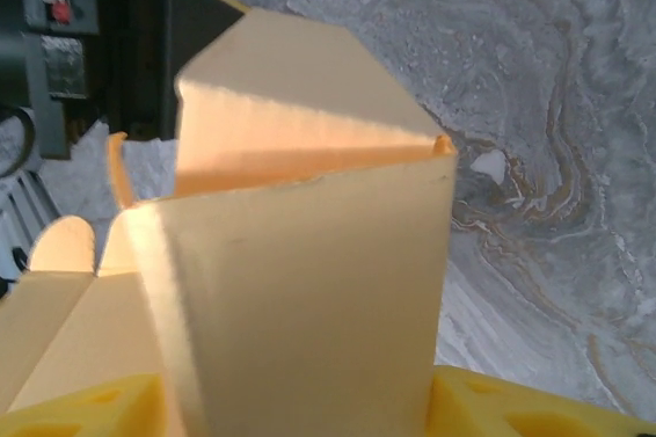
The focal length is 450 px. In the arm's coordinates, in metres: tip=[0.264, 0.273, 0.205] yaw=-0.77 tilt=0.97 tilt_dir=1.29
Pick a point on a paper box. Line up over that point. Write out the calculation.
Paper box: pixel (276, 288)
Going straight down, the gripper lands at: (496, 390)
Error right in the image ≈ 0.023 m (as if seen from straight overhead; perspective puts the point's pixel left of the landing spot)
Error up in the image ≈ 0.012 m
Image right, in the arm's axes = (cos(yaw), sin(yaw)) = (cos(-0.77), sin(-0.77)) = (0.718, -0.696)
Image up, in the arm's axes = (-sin(yaw), cos(yaw)) = (0.696, 0.718)
Move = error right × image right + error up × image up = 0.023 × (0.718, -0.696) + 0.012 × (0.696, 0.718) = (0.025, -0.007) m
Goal = tip + move = (0.264, 0.273) + (0.025, -0.007) = (0.289, 0.266) m
Distance to move = √(0.025² + (-0.007)²) = 0.026 m
Lined up before the move (within 0.02 m)? 0.026 ≥ 0.02, so no
